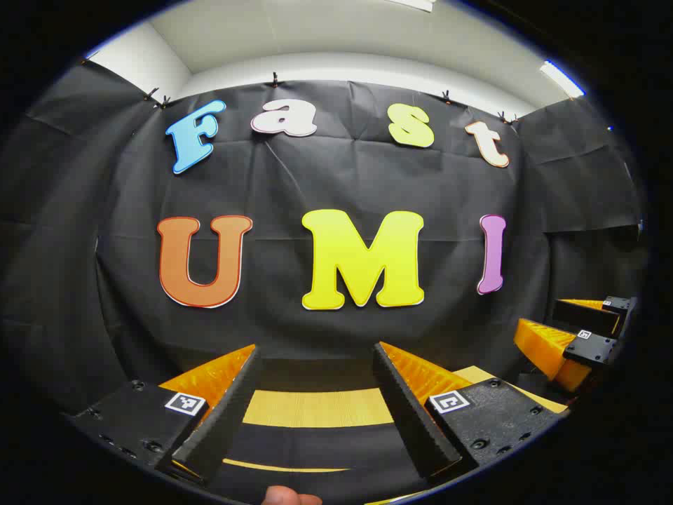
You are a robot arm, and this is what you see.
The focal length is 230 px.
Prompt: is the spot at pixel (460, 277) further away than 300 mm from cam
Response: yes

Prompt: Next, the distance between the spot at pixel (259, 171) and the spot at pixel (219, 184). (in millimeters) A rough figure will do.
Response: 116 mm

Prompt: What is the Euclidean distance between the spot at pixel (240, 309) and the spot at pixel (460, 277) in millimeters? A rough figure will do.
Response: 630 mm

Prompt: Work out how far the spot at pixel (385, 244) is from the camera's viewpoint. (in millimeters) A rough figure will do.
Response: 565 mm

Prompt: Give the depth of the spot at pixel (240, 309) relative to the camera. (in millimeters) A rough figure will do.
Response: 511 mm

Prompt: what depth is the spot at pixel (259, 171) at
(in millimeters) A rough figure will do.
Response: 534 mm

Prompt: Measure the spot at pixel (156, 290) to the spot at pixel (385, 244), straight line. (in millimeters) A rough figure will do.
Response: 654 mm

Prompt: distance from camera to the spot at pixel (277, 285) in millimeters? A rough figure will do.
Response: 531 mm

